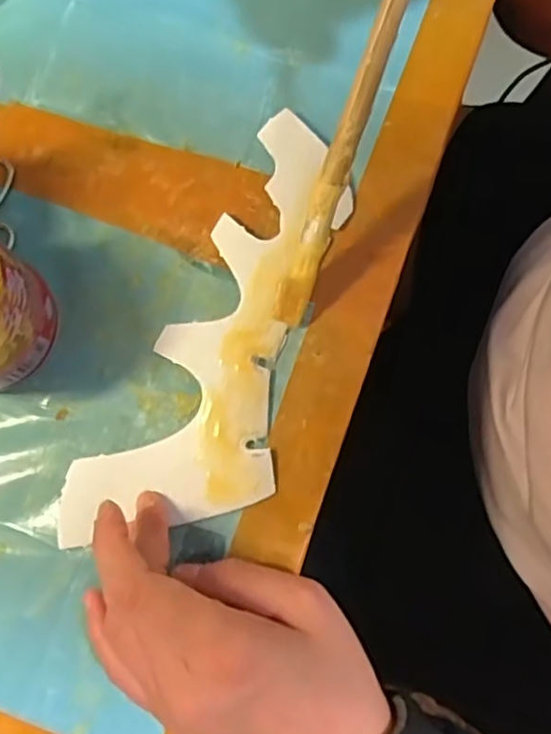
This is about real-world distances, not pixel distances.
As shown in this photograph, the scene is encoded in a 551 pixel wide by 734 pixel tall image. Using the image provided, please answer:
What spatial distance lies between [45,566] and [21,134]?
21.0 cm

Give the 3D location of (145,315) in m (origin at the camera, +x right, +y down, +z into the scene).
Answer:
(-0.063, -0.025, 0.309)

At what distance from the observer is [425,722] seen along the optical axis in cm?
26.6

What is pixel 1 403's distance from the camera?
0.995 feet

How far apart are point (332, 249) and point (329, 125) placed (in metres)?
0.067

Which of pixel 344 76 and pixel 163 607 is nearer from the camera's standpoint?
pixel 163 607

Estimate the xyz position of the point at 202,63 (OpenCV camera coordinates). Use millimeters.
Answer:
(-38, -157, 328)

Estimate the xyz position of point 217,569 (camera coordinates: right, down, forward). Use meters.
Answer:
(-0.024, 0.084, 0.272)

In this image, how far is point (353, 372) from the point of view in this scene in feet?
1.012

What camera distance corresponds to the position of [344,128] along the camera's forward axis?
257 mm

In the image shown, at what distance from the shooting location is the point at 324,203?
0.900 ft

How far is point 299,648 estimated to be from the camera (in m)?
0.241

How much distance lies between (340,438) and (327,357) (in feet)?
0.125

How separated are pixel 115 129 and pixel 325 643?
0.846 ft

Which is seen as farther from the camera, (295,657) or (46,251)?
(46,251)

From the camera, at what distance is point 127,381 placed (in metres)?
0.300

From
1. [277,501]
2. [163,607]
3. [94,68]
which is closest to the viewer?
[163,607]

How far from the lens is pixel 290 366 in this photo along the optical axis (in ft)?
1.011

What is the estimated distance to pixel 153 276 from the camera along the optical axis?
31.2 centimetres

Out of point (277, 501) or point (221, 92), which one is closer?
point (277, 501)

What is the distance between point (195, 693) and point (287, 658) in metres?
0.035

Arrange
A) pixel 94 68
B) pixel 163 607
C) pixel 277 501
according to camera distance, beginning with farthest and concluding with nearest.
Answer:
pixel 94 68
pixel 277 501
pixel 163 607

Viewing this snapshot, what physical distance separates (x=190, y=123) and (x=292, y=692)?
10.21 inches
